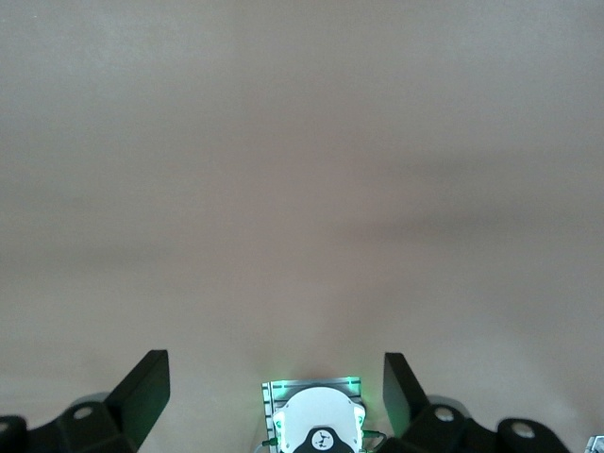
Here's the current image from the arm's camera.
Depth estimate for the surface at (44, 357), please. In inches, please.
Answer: I'd say 26.4 in.
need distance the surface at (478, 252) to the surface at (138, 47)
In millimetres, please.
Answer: Roughly 609 mm.
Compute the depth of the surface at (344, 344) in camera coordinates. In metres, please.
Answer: I'd estimate 0.683 m.
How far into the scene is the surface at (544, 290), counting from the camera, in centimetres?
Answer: I'd say 65.5 cm.
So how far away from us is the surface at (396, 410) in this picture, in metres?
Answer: Its depth is about 0.128 m.
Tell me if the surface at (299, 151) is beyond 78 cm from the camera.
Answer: No
